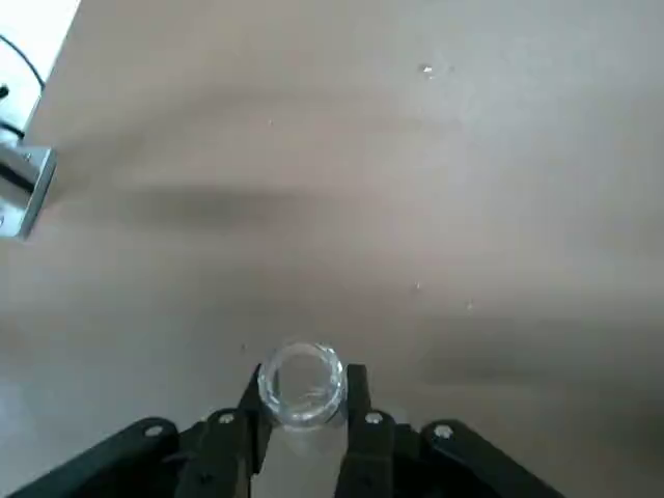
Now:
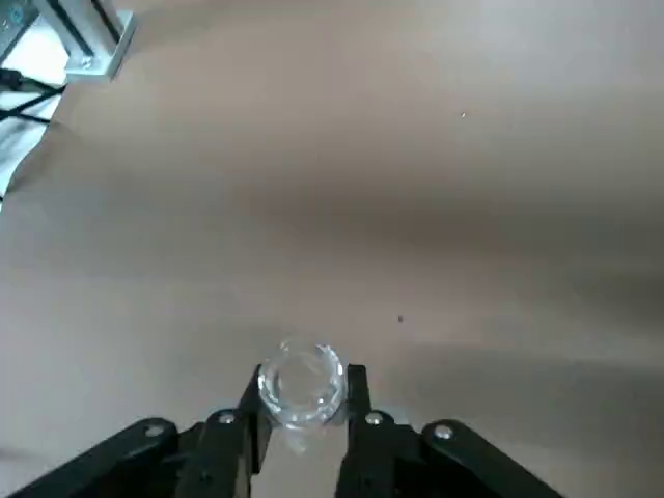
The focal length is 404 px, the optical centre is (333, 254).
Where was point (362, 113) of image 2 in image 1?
[297, 292]
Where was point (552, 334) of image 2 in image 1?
out of view
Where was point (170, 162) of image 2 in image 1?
[83, 357]
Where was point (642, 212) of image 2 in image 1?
[615, 435]
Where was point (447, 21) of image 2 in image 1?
[401, 158]
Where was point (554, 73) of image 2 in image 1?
[521, 233]
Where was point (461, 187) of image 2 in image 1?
[405, 398]
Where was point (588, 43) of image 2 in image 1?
[562, 189]
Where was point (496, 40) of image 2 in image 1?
[456, 186]
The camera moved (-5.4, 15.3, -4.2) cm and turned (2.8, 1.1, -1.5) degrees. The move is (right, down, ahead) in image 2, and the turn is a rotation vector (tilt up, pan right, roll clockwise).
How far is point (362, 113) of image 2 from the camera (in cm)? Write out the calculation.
Match in image 1: (297, 292)
Lens distortion: small
Corrected for the turn = (297, 292) rotated by (-2.8, -1.1, 1.5) degrees = (288, 311)
Disparity in y = 311 - 113 = 198 px
Pixels from centre = 311 - 254 = 57 px
Depth = (focal length * move down - pixels from centre * move ahead) / disparity = (404 * 15.3 - 57 * (-4.2)) / 198 = (6181.2 - (-239.4)) / 198 = 6420.6 / 198 = 32.4 cm
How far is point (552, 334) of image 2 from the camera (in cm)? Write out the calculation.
Match in image 1: out of view, so can't triangulate
Estimated depth ≈ 24.7 cm
